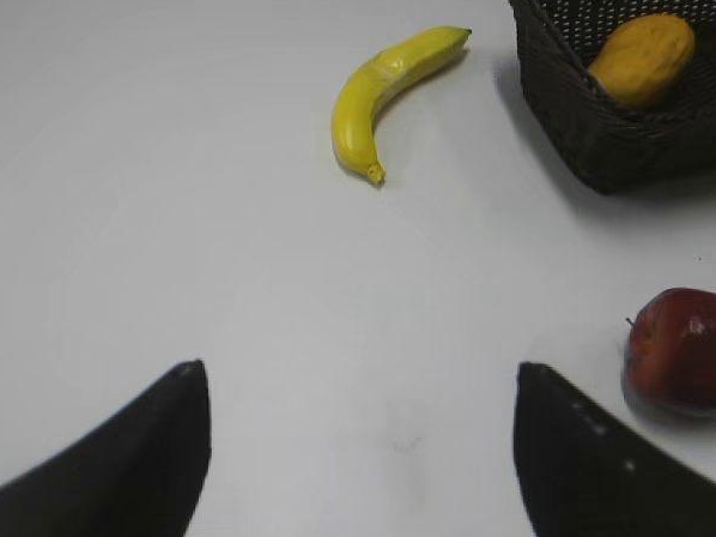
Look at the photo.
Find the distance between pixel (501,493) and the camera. The camera is separated from pixel (501,493) by 32.9 cm.
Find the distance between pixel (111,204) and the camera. The camera is separated from pixel (111,204) by 45.9 cm.
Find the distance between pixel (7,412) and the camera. The camera is separated from pixel (7,412) by 36.6 cm.
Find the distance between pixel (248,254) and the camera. The camera is separated from pixel (248,254) by 42.8 cm.
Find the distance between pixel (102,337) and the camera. The camera is separated from pixel (102,337) by 39.4 cm.
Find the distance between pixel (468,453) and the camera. The camera is separated from pixel (468,453) by 34.2 cm.
